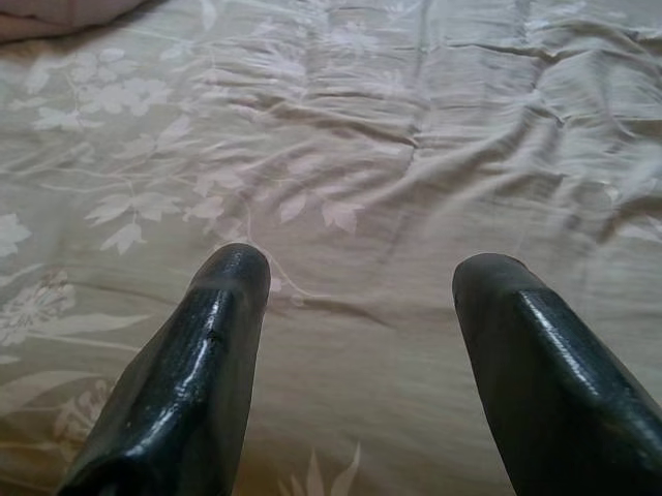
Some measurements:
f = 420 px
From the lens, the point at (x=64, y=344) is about 283 millimetres away.
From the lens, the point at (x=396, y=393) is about 266 millimetres away.
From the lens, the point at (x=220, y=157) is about 396 millimetres away.
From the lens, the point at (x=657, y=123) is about 441 millimetres away.
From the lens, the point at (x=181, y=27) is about 544 millimetres away.
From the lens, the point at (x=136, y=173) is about 380 millimetres away.
